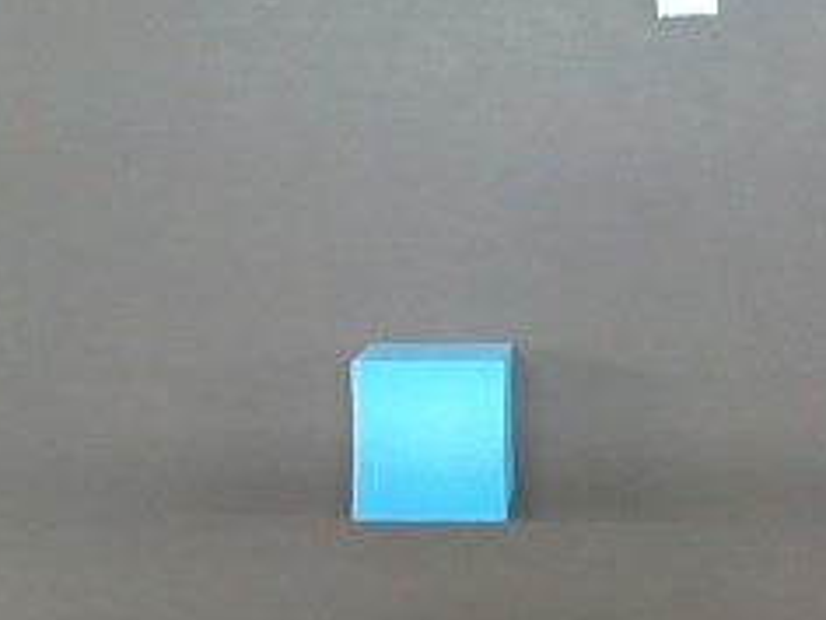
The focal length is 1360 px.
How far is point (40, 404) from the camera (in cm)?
55.9
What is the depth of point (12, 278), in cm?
54.9
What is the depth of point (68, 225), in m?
0.545
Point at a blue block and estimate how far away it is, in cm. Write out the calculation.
Position in the image: (439, 439)
Edges: (432, 345), (432, 523)
Size in pixels = 523 - 345 = 178 px
Real size ~ 6.7 cm
Distance = focal length * real size / size in pixels = 1360 * 6.7 / 178 = 51.2 cm
